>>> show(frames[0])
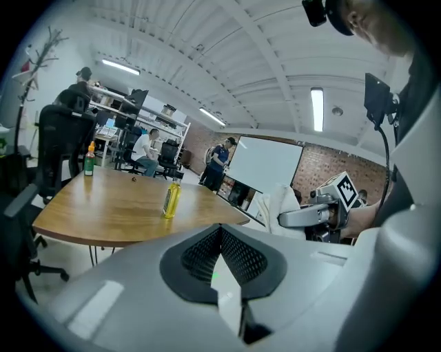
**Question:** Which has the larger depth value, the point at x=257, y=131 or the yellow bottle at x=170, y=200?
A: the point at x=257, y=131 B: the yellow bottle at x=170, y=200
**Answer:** A

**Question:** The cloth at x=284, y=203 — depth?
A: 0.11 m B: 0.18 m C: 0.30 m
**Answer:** B

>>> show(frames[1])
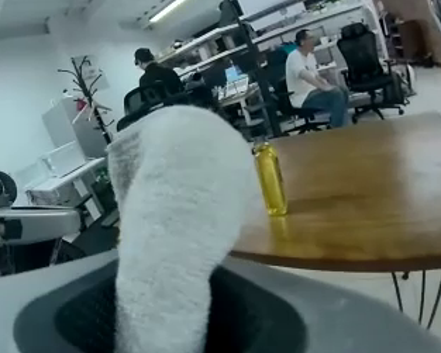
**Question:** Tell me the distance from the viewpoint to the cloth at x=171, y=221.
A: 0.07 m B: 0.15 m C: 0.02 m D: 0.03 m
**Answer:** A

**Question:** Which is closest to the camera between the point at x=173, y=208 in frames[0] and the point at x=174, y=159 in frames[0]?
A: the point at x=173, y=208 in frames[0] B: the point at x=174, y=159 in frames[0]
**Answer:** A

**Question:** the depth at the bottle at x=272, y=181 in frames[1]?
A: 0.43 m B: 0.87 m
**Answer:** A

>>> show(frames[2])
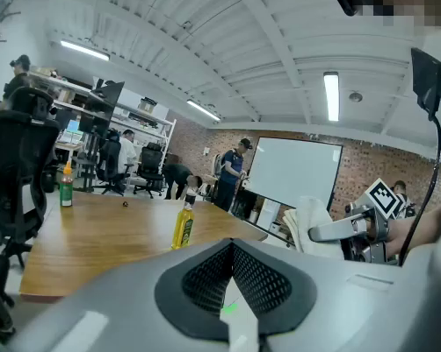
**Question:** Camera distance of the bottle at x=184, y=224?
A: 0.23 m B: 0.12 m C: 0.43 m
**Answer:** C

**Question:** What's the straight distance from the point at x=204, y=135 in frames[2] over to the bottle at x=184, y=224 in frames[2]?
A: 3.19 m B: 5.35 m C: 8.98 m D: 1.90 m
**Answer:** B

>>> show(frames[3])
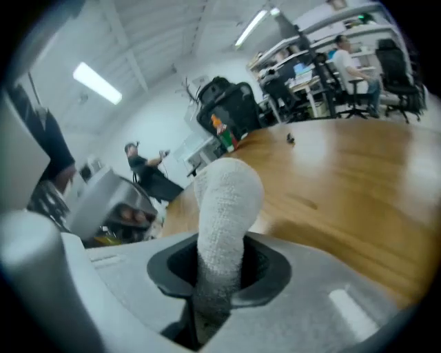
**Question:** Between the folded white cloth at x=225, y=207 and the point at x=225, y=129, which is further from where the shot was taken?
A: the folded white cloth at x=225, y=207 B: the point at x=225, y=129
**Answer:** B

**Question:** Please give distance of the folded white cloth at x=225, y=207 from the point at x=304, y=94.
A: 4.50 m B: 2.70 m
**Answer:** B

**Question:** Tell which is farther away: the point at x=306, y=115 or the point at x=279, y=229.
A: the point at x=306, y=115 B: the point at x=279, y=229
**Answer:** A

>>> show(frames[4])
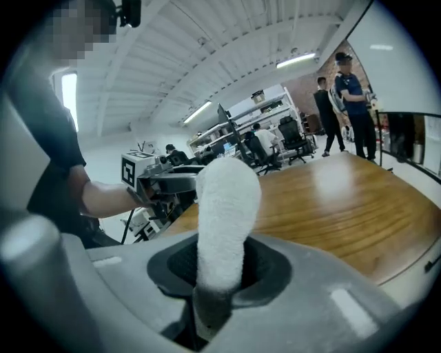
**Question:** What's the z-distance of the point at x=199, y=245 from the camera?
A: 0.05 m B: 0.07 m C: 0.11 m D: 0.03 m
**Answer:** B

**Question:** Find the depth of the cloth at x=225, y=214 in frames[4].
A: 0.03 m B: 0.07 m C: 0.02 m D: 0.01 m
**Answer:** B

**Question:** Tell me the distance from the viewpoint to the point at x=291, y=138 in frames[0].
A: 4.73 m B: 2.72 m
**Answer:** B

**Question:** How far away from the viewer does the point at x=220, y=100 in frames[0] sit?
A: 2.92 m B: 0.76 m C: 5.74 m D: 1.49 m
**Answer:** A

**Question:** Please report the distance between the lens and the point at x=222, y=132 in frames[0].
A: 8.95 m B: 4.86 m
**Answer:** B

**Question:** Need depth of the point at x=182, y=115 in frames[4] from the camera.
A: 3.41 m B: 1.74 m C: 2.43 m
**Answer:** A

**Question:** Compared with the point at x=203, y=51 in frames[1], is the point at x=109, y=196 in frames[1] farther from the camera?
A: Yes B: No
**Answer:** B

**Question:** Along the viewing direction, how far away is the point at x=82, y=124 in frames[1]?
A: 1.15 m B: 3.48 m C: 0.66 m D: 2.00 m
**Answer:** D

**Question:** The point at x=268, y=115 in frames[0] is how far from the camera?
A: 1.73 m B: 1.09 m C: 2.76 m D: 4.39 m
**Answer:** C

